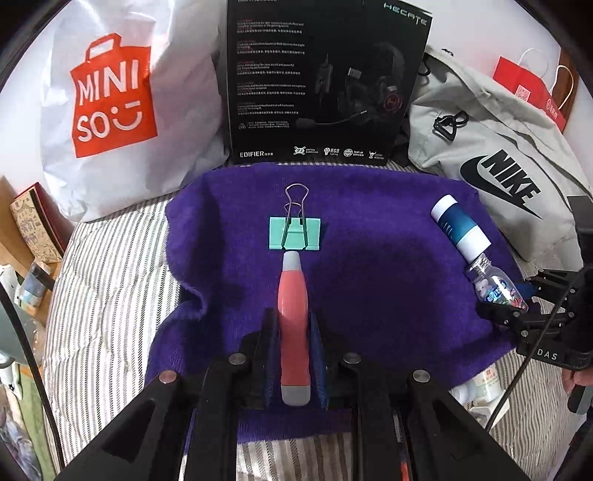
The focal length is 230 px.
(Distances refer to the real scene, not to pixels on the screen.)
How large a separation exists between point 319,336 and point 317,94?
0.747 ft

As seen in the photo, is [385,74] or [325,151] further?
[325,151]

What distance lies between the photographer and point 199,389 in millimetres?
64

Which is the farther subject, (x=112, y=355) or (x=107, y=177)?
(x=107, y=177)

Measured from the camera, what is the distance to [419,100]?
0.210m

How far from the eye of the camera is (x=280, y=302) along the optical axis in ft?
0.391

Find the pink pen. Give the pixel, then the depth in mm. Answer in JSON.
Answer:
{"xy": [294, 326], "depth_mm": 112}

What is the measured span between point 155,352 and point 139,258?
116 mm

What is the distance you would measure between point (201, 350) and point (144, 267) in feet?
0.355

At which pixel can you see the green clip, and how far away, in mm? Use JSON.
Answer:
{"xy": [295, 232], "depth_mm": 183}

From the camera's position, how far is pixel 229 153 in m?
0.247

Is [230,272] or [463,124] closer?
[230,272]

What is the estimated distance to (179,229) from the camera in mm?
154

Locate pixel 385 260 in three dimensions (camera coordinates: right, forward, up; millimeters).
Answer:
(82, 190, -4)

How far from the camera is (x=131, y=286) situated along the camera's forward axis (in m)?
0.164

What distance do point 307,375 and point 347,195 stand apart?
0.578ft

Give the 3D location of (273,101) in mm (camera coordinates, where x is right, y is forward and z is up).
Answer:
(-21, 195, 161)

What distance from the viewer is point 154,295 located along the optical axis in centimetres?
16.3

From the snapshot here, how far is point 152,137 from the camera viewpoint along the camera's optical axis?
143 millimetres
